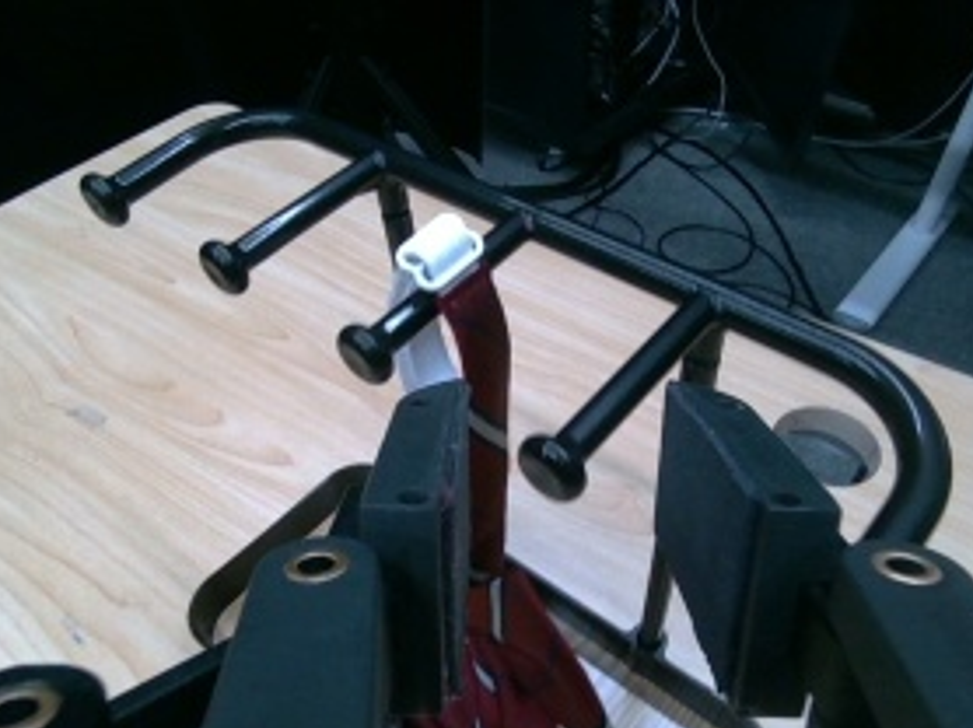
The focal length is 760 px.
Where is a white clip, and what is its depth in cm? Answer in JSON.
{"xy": [439, 253], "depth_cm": 14.4}
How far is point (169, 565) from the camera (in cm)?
32.9
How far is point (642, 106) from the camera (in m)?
1.690
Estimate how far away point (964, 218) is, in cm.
155.2
